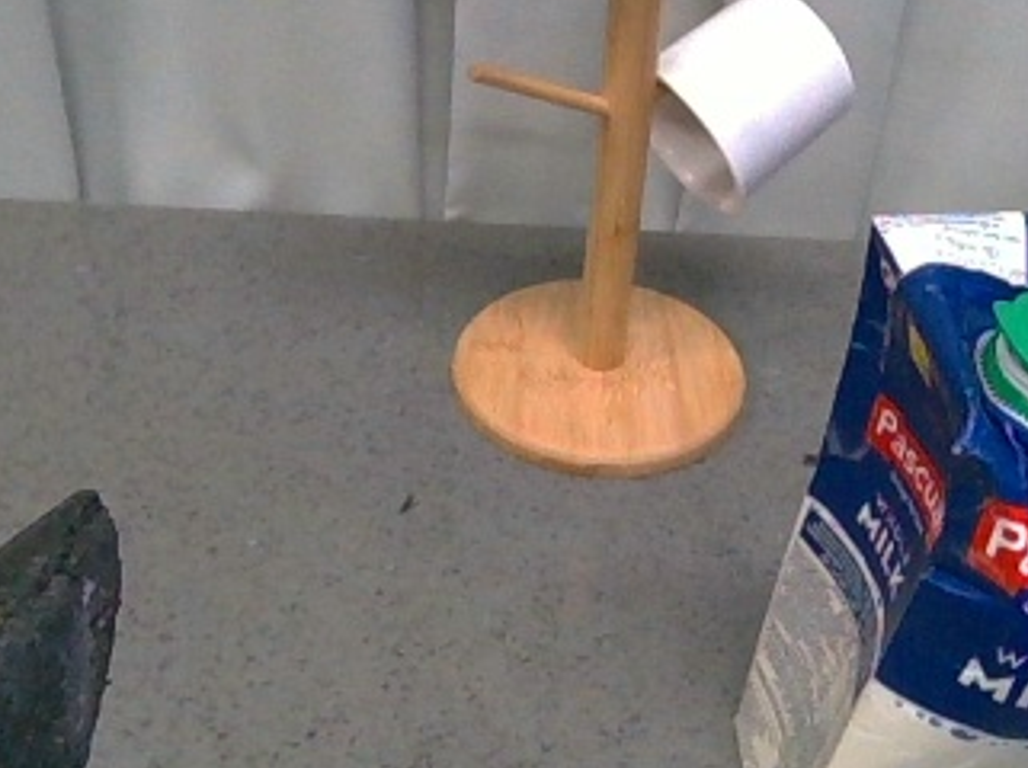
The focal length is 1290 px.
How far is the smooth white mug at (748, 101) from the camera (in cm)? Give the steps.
Real span ≈ 6.5 cm
Endpoints: (689, 32), (795, 155)
Apparent span = √((795 - 689)² + (155 - 32)²) = 162 px
Distance from the camera = focal length × real span / apparent span = 1290 × 6.5 / 162 = 51.8 cm
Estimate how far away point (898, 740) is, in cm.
31.4
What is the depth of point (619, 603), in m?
0.474
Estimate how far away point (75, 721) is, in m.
0.090
